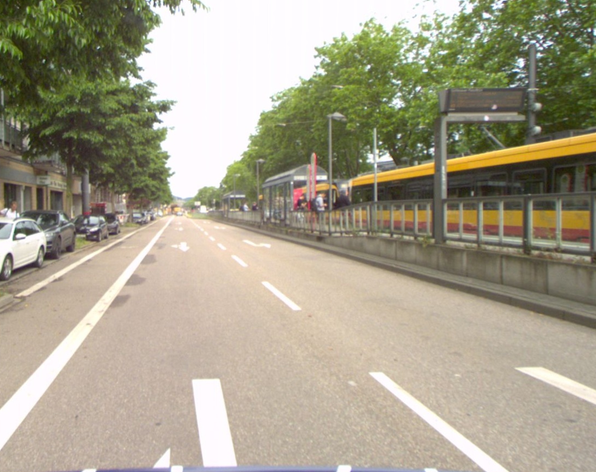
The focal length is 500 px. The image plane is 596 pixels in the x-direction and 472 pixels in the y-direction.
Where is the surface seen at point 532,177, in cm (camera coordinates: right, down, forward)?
(845, -226, 2177)

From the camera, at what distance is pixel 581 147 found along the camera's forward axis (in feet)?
52.8

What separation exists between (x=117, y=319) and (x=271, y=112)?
5576cm

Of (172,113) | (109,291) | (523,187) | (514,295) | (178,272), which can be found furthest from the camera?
(172,113)

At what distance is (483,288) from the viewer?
9681mm

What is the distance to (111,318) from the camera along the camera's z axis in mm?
7542

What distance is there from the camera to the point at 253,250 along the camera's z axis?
62.5 feet

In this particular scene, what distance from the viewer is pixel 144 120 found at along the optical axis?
20.2 meters

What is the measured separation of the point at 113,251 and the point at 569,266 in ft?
53.0

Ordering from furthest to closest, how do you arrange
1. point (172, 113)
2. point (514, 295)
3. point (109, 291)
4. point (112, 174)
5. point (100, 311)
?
point (112, 174)
point (172, 113)
point (109, 291)
point (514, 295)
point (100, 311)

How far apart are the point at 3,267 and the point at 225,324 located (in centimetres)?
628

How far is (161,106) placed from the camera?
22437 mm

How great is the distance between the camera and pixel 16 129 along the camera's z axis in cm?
2044

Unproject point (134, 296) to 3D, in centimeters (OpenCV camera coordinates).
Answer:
(-338, 123, 959)

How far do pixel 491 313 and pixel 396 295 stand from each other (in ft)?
6.31

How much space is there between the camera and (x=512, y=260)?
9.13m

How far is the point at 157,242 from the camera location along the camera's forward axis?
24.3m

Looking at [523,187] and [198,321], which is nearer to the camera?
[198,321]

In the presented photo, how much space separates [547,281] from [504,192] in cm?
1600

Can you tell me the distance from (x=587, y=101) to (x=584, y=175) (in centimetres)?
1539

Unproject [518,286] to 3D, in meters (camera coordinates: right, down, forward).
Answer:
(3.20, 0.76, 8.81)

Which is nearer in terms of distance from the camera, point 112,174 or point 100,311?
point 100,311

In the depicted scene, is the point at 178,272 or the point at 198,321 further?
the point at 178,272
